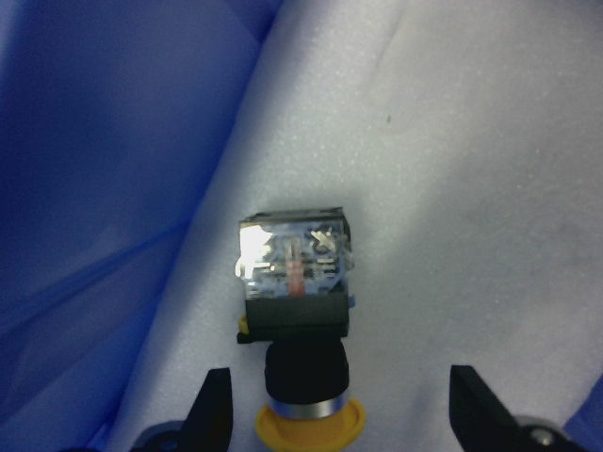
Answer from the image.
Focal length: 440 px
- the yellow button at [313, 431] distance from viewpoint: 145 millimetres
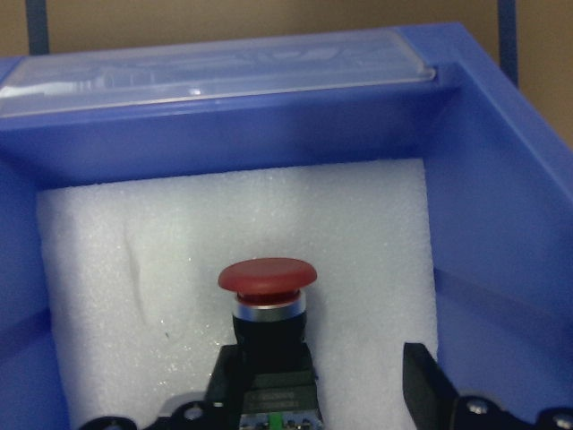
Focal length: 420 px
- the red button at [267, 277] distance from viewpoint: 153 millimetres
